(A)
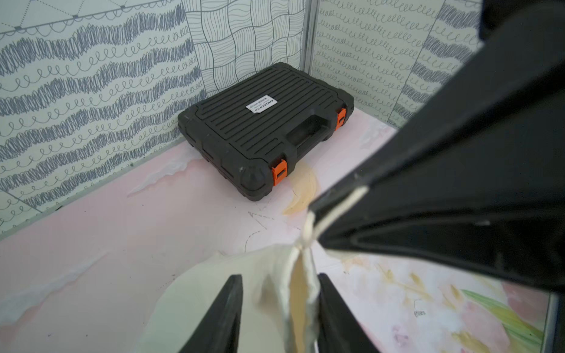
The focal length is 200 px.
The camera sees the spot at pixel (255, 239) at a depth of 37.9 cm.
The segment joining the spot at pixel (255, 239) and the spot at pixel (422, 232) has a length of 33.4 cm.
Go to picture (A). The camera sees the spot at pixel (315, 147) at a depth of 52.0 cm.
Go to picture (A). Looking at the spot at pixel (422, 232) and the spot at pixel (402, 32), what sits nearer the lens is the spot at pixel (422, 232).
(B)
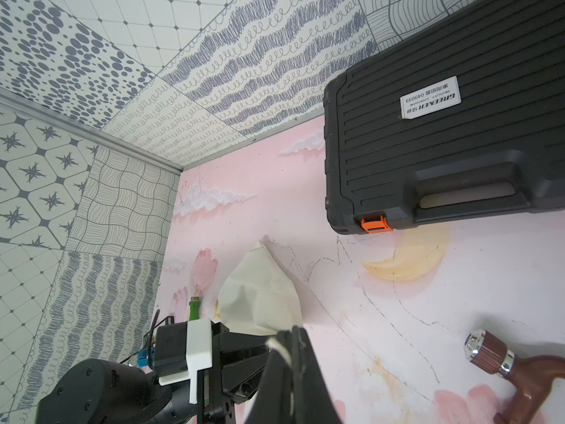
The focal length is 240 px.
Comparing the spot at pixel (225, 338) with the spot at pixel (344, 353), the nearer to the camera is the spot at pixel (225, 338).
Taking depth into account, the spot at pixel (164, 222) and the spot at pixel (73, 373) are 73.0 cm apart.
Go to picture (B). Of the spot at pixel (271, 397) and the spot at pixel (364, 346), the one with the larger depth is the spot at pixel (364, 346).
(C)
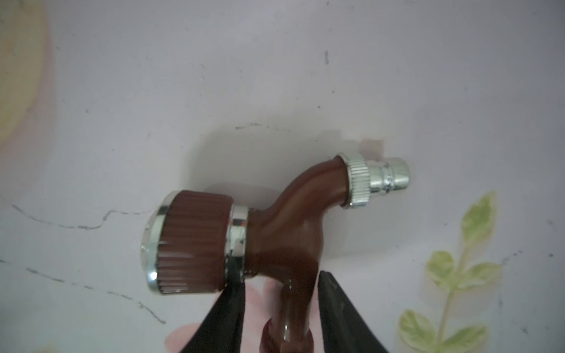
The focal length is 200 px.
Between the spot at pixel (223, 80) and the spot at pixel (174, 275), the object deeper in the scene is the spot at pixel (223, 80).
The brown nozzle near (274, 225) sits 8.0 cm from the camera.
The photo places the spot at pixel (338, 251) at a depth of 10.9 cm.
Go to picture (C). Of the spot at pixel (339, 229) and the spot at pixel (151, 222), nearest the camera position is the spot at pixel (151, 222).
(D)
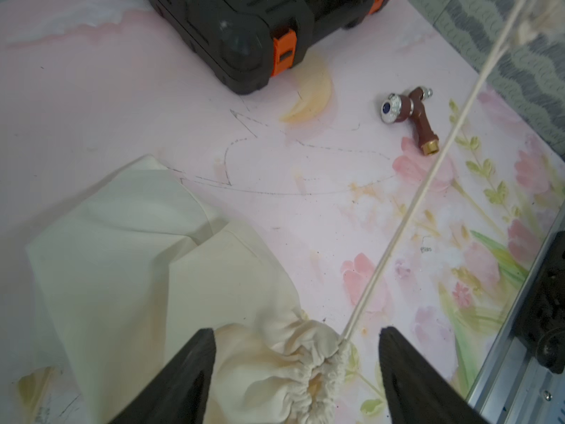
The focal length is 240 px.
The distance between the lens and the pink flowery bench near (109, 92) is 30.1 cm.
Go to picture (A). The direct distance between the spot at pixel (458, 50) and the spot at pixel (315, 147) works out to 36.6 cm.
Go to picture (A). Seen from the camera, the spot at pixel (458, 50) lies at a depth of 44.9 cm.
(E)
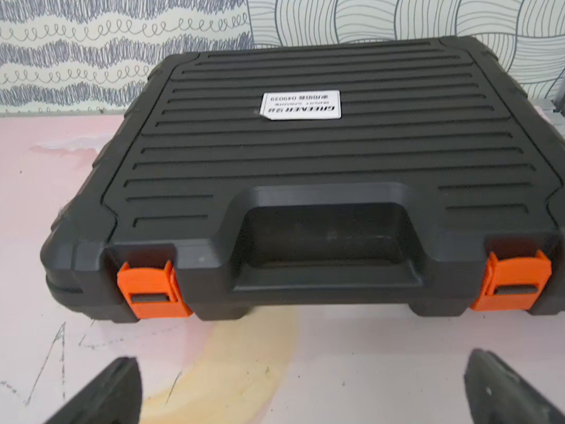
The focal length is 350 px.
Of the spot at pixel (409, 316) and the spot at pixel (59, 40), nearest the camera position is the spot at pixel (409, 316).
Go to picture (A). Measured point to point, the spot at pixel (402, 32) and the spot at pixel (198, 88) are 52.7 cm apart.
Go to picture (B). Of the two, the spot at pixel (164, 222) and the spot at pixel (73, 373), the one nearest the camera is the spot at pixel (73, 373).
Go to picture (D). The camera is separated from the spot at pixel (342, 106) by 35.6 cm.
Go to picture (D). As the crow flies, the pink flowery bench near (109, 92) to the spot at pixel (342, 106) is 30.8 cm.
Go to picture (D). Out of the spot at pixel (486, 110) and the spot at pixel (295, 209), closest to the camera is the spot at pixel (295, 209).
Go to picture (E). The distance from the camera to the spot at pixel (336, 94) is 30.7 cm.
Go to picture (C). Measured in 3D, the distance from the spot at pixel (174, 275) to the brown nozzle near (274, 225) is 4.0 cm.
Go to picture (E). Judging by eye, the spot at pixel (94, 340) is 27.3 cm from the camera.
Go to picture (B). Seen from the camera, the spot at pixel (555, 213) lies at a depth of 27.3 cm.
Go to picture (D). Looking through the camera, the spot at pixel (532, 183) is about 38.1 cm away.
